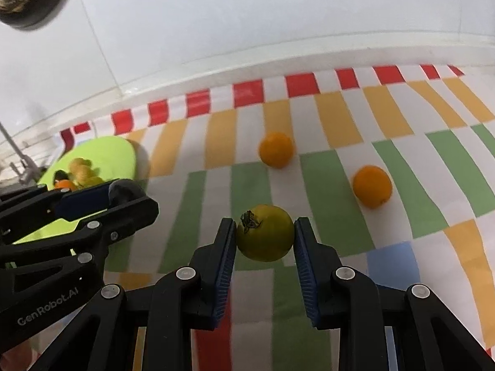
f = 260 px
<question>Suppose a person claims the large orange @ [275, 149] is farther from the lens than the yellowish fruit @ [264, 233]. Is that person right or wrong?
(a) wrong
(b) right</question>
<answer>b</answer>
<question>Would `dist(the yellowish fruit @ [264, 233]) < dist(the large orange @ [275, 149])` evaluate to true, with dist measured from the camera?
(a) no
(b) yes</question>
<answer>b</answer>
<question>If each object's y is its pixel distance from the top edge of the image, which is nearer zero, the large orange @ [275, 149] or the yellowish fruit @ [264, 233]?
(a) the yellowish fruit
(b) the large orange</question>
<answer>b</answer>
